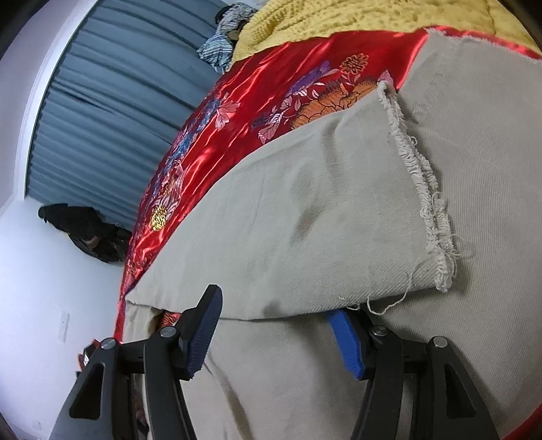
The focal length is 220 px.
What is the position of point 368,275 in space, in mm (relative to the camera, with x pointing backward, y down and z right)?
(-86, 24, 43)

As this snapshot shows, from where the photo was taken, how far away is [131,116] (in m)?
1.754

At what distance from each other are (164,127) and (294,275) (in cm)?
245.5

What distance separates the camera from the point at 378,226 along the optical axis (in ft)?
0.313

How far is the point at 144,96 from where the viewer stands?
170.2cm

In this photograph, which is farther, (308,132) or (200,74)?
(200,74)

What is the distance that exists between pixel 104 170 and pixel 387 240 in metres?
2.780

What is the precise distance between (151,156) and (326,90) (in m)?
2.454

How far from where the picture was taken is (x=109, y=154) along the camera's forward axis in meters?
1.863

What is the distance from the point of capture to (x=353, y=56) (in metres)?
0.173

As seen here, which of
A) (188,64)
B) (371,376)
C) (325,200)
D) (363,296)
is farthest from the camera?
(188,64)

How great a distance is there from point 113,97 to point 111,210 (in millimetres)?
1414

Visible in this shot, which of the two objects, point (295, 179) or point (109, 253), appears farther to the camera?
point (109, 253)

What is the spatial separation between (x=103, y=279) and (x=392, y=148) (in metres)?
2.808

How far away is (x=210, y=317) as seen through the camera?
94 millimetres

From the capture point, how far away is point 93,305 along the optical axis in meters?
1.609

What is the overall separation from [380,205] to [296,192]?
60 millimetres

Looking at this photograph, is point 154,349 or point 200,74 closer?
point 154,349

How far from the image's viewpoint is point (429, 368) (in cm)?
4.6

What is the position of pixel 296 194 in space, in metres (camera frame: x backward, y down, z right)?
(-0.144, -0.017, 0.017)

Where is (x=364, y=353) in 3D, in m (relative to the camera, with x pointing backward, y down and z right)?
(-0.062, 0.048, 0.034)

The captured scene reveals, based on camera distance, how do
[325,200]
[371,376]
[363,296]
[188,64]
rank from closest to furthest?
[371,376]
[363,296]
[325,200]
[188,64]

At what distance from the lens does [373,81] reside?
0.482ft
